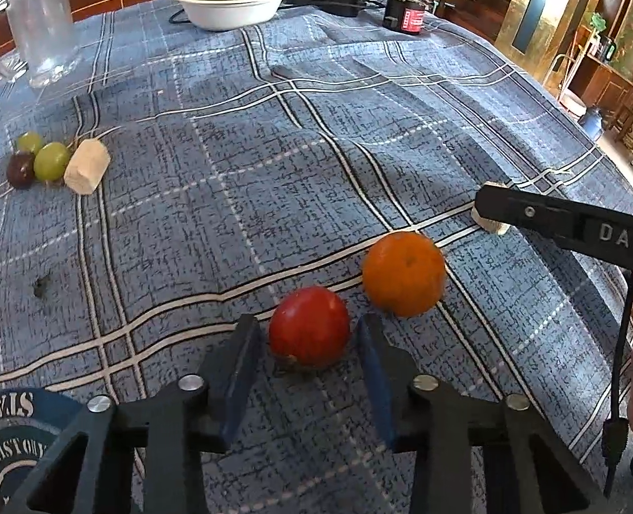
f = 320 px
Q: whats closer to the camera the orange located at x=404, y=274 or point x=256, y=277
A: The orange located at x=404, y=274.
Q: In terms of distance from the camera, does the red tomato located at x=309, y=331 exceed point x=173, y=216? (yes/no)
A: No.
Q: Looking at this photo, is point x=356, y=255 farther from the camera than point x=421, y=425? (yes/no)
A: Yes.
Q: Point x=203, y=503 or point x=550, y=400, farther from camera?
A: Point x=550, y=400.
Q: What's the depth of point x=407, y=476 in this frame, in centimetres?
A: 10.1 cm.
